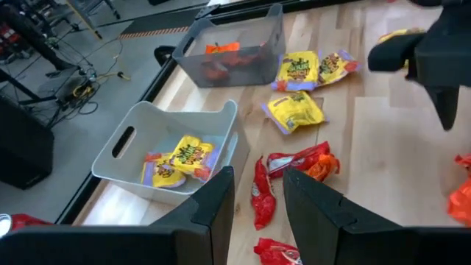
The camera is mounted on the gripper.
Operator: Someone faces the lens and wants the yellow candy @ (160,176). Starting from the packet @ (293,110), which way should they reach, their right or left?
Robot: Right
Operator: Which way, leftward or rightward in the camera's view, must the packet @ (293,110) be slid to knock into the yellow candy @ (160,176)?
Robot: Leftward
